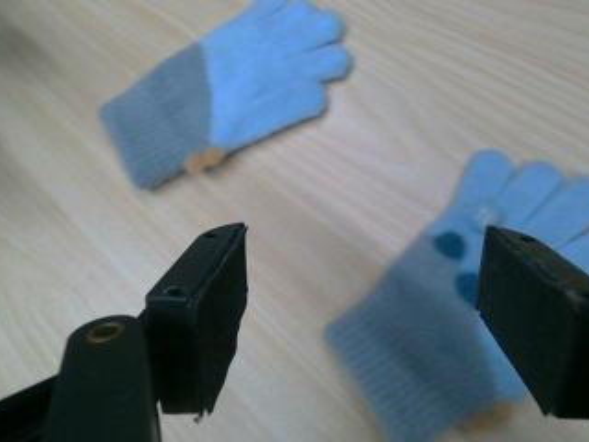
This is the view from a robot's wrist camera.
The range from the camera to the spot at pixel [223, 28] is 8.8 in.
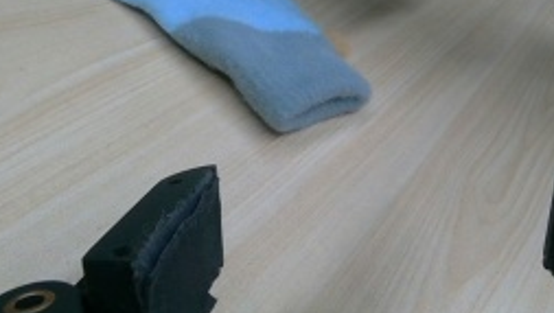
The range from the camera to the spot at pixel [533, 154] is 9.1 in.
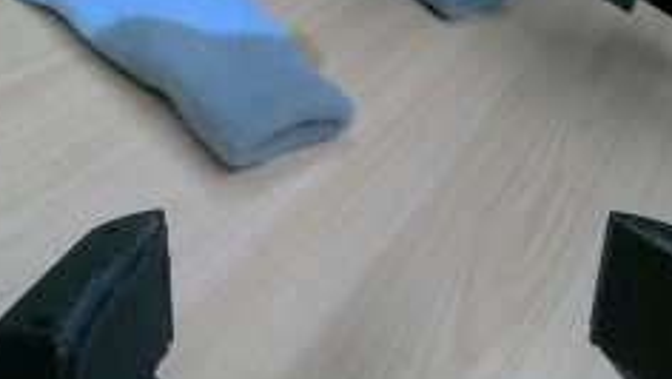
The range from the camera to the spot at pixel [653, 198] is 10.5 in.
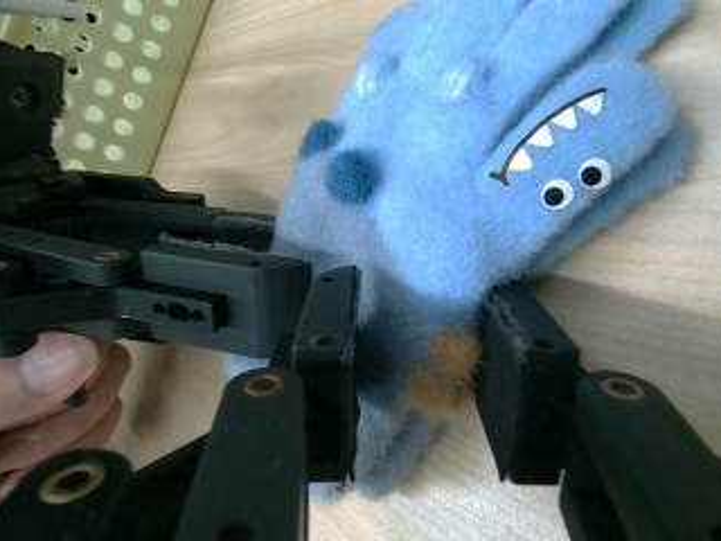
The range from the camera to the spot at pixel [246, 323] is 4.5 in.
